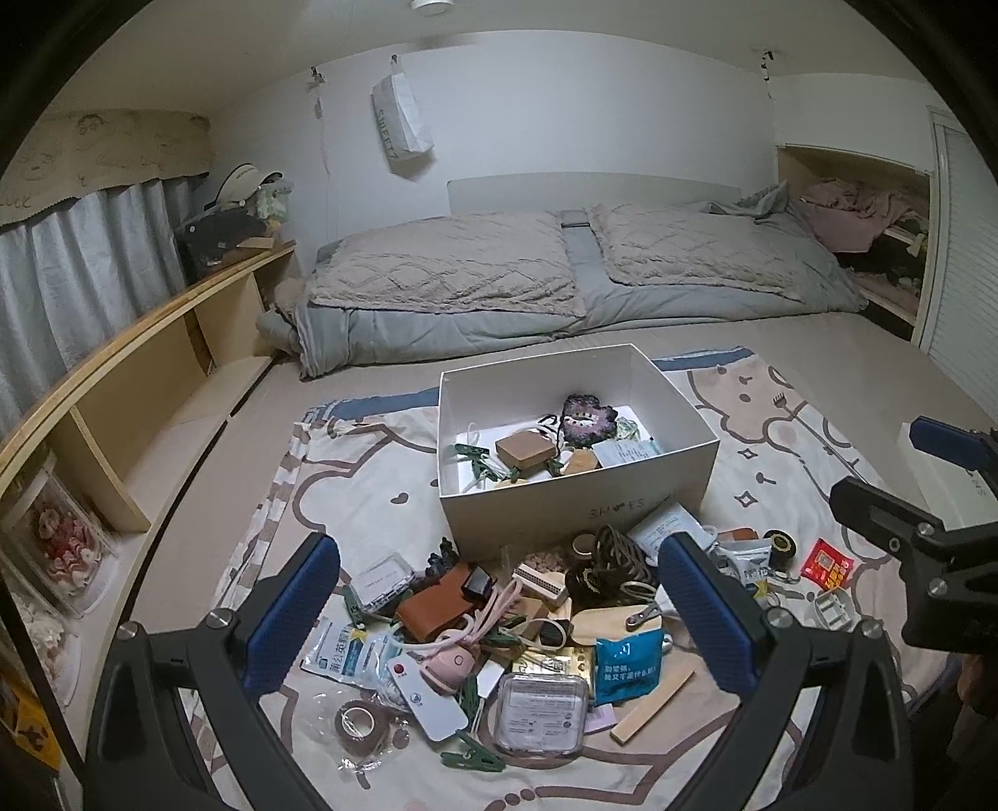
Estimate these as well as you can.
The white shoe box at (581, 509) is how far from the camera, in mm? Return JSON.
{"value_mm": 390}
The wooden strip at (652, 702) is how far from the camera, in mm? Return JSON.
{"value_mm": 247}
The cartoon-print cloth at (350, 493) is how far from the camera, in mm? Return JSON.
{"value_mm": 529}
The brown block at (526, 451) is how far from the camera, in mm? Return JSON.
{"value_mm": 531}
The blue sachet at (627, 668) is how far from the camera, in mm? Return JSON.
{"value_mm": 266}
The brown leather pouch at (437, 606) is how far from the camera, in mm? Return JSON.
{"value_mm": 339}
